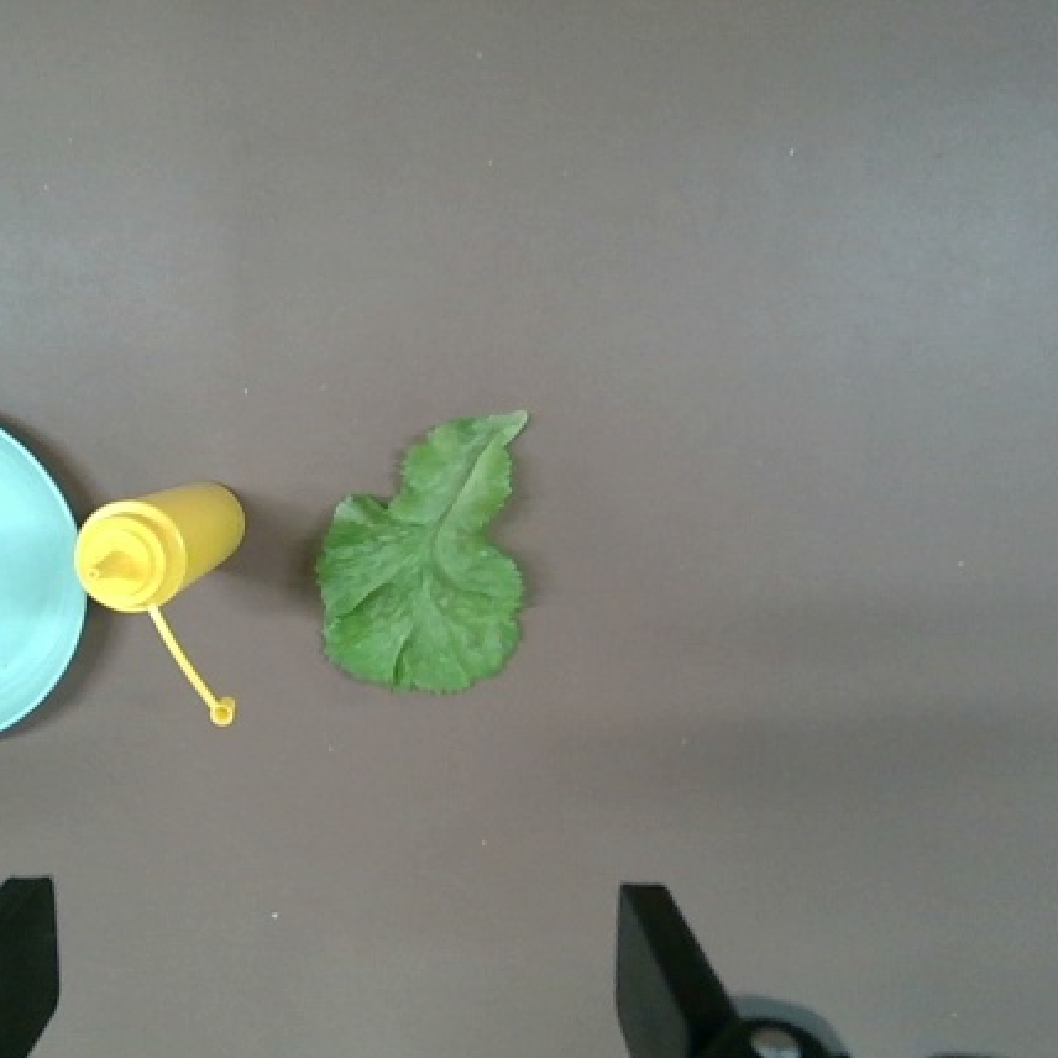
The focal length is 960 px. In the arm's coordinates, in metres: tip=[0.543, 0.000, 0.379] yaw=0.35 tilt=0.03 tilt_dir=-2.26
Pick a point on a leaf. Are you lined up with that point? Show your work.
Leaf: at (421, 596)
Where the gripper would land: (403, 575)
Gap right in the picture ≈ 0.010 m
Gap up in the picture ≈ -0.012 m
Picture right, in the arm's axes = (cos(yaw), sin(yaw)) = (cos(0.35), sin(0.35)) = (0.939, 0.343)
Picture up, in the arm's axes = (-sin(yaw), cos(yaw)) = (-0.343, 0.939)
Move = gap right * picture right + gap up * picture up = 0.010 * (0.939, 0.343) + (-0.012) * (-0.343, 0.939) = (0.014, -0.008) m
Target = tip + move = (0.543, 0.000) + (0.014, -0.008) = (0.557, -0.008) m
Distance to move = sqrt(0.014^2 + (-0.008)^2) = 0.016 m
Lined up (within 0.02 m)? 0.016 < 0.02, so yes
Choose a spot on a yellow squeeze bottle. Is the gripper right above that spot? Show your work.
Yellow squeeze bottle: at (147, 547)
Where the gripper would land: (403, 575)
Gap right in the picture ≈ -0.099 m
Gap up in the picture ≈ 0.034 m
Picture right, in the arm's axes = (cos(yaw), sin(yaw)) = (cos(0.35), sin(0.35)) = (0.939, 0.343)
Picture up, in the arm's axes = (-sin(yaw), cos(yaw)) = (-0.343, 0.939)
Move = gap right * picture right + gap up * picture up = -0.099 * (0.939, 0.343) + 0.034 * (-0.343, 0.939) = (-0.105, -0.002) m
Target = tip + move = (0.543, 0.000) + (-0.105, -0.002) = (0.438, -0.002) m
Distance to move = sqrt((-0.105)^2 + (-0.002)^2) = 0.105 m
Lined up (within 0.02 m)? 0.105 >= 0.02, so no
